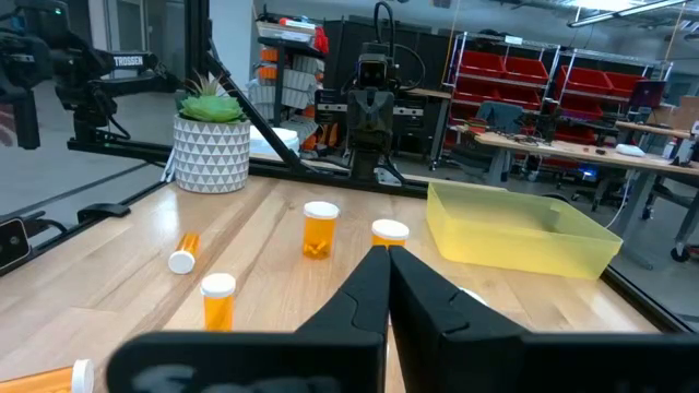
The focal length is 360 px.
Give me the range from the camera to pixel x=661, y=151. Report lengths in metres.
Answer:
approx. 3.11 metres
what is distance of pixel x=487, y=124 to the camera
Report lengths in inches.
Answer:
approx. 126 inches
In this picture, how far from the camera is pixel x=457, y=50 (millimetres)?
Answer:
approx. 4060 millimetres
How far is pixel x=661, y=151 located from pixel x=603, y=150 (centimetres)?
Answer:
approx. 106 centimetres
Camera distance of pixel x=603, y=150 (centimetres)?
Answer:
approx. 257 centimetres
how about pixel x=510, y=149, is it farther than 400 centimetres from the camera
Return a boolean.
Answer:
false
